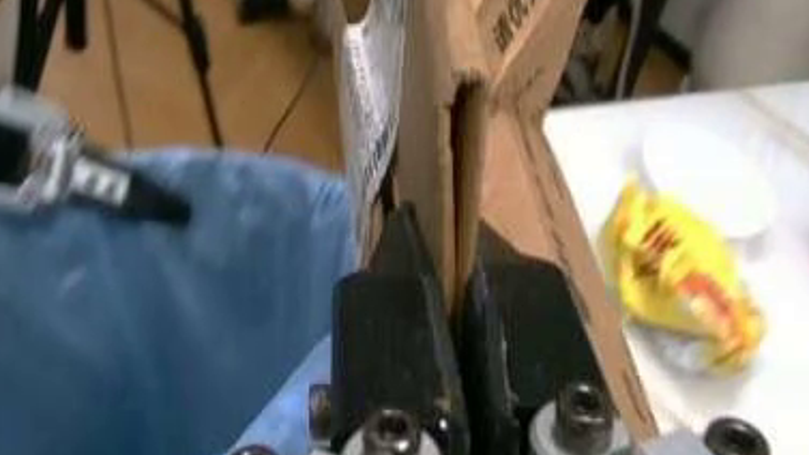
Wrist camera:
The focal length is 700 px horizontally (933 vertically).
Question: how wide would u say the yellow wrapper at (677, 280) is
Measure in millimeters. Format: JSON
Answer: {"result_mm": 63}

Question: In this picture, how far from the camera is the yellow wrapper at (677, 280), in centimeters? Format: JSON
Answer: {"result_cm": 39}

